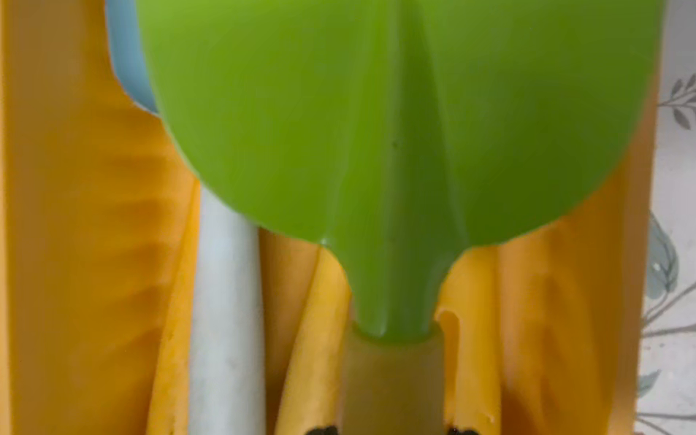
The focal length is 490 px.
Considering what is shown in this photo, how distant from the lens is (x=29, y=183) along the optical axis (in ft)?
0.505

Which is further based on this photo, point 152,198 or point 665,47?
point 152,198

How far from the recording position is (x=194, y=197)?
0.608 feet

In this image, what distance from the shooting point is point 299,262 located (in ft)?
0.594

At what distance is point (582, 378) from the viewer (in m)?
0.134

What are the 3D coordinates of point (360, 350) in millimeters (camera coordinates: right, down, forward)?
(2, 19, 79)

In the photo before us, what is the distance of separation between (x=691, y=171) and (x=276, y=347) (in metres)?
0.154

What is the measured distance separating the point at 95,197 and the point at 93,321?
0.039m

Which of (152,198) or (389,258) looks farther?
(152,198)

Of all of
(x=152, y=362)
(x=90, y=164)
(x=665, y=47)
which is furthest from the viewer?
(x=152, y=362)

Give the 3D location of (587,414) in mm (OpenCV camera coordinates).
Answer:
(63, 48, 128)

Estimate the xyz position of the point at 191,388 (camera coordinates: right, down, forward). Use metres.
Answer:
(-0.050, 0.051, 0.171)

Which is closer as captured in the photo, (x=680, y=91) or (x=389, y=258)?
(x=389, y=258)

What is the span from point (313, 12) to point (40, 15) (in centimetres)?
12.0

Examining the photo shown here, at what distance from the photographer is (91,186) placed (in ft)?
0.568

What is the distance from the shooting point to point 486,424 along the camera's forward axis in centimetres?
15.9

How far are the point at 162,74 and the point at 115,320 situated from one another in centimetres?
13.0

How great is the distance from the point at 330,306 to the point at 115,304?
7.7 centimetres

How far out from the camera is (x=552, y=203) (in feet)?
0.256

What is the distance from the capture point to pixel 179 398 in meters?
0.181

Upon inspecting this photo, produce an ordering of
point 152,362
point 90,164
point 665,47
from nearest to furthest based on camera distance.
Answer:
point 665,47
point 90,164
point 152,362

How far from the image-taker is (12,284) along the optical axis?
0.497ft

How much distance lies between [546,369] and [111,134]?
0.165m
